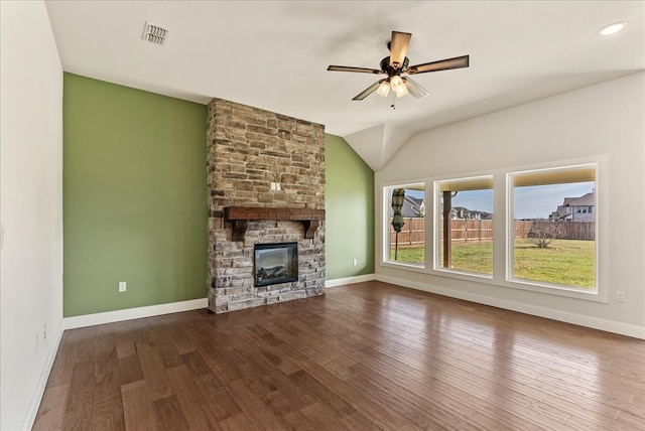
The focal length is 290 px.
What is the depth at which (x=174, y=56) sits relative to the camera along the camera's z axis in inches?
124

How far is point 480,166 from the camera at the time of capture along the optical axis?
486cm

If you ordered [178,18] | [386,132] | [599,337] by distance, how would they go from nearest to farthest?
1. [178,18]
2. [599,337]
3. [386,132]

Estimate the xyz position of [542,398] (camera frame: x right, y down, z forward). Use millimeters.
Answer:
(1671, 1388, 2225)

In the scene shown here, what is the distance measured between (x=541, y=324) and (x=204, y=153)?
5287 millimetres

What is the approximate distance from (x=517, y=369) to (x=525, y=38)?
10.1 ft

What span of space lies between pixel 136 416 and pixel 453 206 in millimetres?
5296

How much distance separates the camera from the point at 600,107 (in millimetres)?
3678

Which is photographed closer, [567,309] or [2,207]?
[2,207]

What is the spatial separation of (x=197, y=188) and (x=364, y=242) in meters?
3.65

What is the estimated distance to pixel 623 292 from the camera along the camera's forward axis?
3488 mm

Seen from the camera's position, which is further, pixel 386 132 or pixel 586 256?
pixel 386 132

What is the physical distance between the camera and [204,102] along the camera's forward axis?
4.45 metres

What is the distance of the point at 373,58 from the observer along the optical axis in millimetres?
3178

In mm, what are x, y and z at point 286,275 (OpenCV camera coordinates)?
(-611, 1023, 5004)

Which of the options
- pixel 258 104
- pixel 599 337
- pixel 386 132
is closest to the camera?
pixel 599 337

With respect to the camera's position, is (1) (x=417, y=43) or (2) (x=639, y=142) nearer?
(1) (x=417, y=43)

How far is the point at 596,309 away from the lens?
367cm

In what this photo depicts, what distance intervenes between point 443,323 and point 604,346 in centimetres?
159

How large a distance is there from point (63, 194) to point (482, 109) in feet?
19.1

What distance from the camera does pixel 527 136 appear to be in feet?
14.1

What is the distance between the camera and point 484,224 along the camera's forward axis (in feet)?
16.3

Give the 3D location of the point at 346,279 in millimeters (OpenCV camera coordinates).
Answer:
(497, 1343, 6152)
